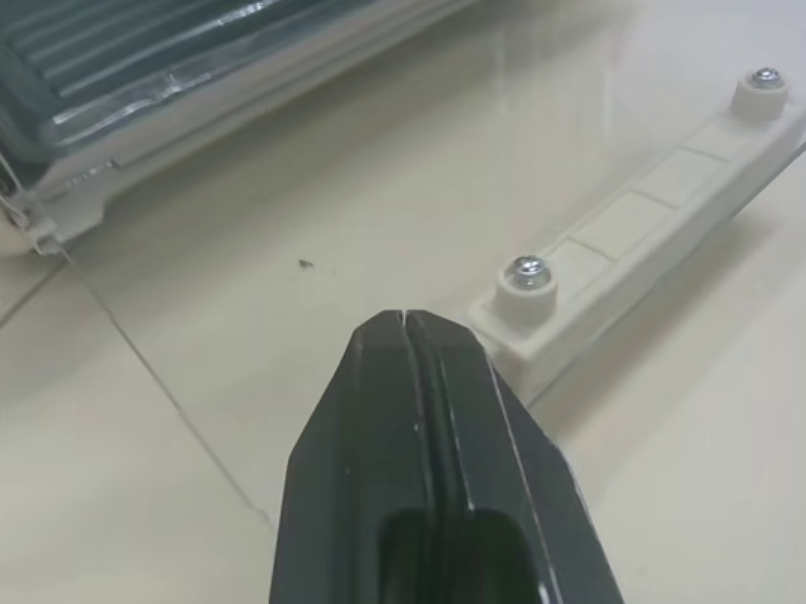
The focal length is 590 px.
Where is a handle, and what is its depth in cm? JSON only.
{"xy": [653, 217], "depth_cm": 14.3}
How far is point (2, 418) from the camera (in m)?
0.153
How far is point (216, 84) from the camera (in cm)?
18.5
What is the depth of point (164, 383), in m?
0.153
